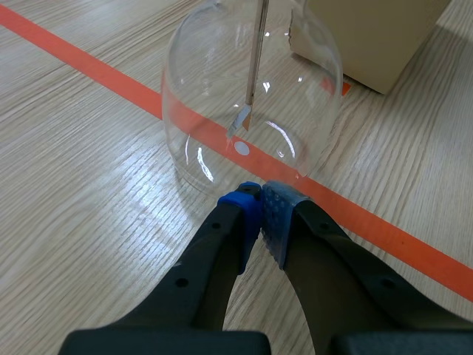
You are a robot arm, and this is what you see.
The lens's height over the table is 156mm.
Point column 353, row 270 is 89mm above the table.
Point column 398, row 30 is 52mm above the table.
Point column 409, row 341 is 108mm above the table.
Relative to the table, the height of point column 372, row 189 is 0mm.
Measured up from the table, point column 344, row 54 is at 20mm.
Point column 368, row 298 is 92mm above the table.
